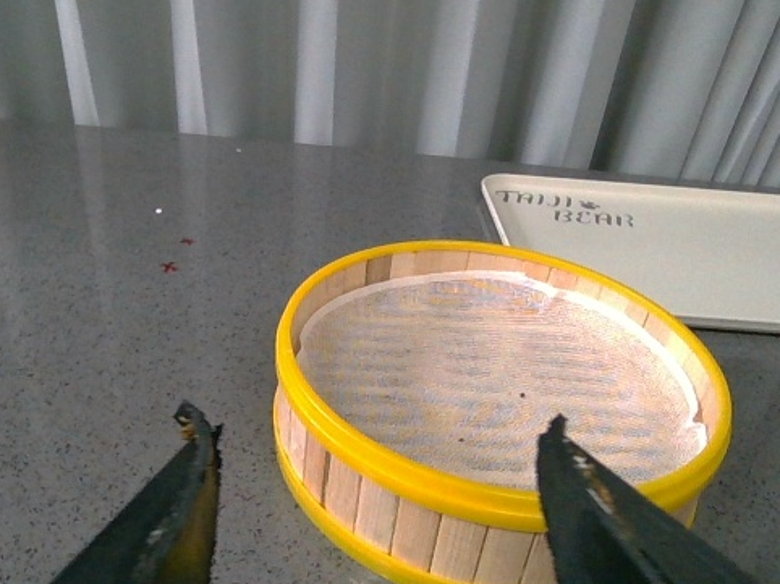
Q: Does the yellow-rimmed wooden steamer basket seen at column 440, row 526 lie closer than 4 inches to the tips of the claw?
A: no
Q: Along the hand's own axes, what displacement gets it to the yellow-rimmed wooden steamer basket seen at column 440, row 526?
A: right 1.6 inches, down 4.9 inches and forward 3.9 inches
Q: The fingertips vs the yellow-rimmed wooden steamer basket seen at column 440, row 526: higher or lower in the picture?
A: higher
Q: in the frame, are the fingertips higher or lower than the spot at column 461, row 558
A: higher
